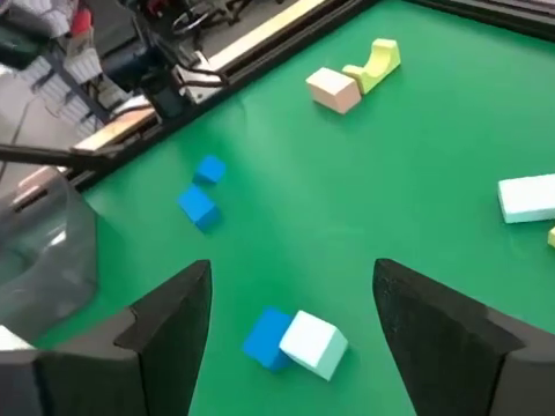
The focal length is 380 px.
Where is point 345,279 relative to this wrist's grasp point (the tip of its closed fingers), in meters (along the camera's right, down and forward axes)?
(0.049, 0.037, 0.189)

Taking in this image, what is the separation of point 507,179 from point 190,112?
0.413 metres

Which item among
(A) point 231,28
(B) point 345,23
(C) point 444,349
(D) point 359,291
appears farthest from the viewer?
(A) point 231,28

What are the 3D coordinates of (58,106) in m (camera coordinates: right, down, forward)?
(-1.392, -0.642, 2.292)

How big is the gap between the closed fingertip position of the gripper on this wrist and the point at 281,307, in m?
0.205

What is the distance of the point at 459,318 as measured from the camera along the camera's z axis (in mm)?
71

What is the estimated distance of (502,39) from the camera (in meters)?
0.400

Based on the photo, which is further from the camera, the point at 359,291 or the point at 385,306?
the point at 359,291

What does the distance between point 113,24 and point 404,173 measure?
0.404 metres

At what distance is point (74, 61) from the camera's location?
7.379 feet

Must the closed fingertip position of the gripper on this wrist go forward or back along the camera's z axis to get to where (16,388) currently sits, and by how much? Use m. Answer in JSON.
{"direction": "back", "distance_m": 0.075}

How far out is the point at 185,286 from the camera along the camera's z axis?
84 millimetres

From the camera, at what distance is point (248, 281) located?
334 mm

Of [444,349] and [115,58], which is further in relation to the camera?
[115,58]

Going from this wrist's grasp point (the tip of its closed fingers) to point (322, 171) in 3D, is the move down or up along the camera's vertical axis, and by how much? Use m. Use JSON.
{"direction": "up", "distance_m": 0.056}

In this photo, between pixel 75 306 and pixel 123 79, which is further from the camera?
pixel 123 79

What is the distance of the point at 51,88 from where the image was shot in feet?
7.300

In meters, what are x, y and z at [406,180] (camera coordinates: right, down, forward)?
(0.112, -0.024, 0.335)

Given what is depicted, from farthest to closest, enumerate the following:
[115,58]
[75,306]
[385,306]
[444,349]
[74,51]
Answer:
[74,51]
[115,58]
[75,306]
[385,306]
[444,349]

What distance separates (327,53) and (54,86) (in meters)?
2.300

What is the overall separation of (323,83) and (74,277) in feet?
1.113

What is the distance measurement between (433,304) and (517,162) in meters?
0.279

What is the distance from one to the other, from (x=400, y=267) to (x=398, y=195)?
0.240 meters

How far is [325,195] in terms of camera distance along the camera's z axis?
36.1 centimetres

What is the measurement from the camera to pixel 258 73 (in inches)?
21.78

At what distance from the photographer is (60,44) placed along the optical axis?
2.243 meters

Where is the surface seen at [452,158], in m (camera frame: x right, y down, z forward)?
(0.149, -0.042, 0.330)
